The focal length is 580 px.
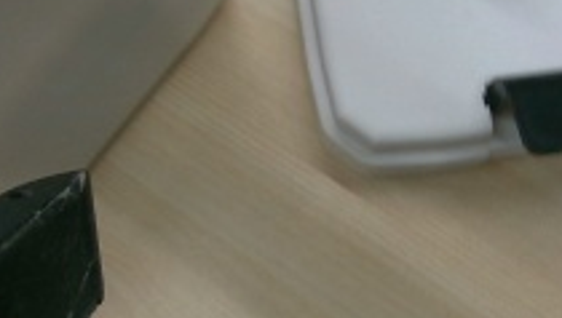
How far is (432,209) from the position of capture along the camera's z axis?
208mm

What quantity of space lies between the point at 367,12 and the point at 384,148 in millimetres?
47

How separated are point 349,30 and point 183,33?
0.200 feet

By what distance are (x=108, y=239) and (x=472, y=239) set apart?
13.1 centimetres

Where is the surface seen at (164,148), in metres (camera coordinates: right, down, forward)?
(-0.043, -0.004, 0.221)

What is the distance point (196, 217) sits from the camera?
0.215 metres

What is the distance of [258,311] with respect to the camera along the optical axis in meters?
0.206

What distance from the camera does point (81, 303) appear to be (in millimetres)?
86

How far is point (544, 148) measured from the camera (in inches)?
6.49

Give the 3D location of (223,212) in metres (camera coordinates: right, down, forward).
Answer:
(-0.020, 0.019, 0.214)

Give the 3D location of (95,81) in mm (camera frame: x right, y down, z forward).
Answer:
(-57, -24, 184)

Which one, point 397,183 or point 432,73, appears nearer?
point 432,73

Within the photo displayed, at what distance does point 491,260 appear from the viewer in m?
0.202

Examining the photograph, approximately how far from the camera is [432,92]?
188 millimetres

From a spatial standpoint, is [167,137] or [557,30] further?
[167,137]

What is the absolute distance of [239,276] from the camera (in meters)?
0.209

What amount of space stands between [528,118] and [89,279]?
0.134 m

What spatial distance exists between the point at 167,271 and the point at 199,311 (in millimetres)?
18

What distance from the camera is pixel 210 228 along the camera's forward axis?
0.701 feet

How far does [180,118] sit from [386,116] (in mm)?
80
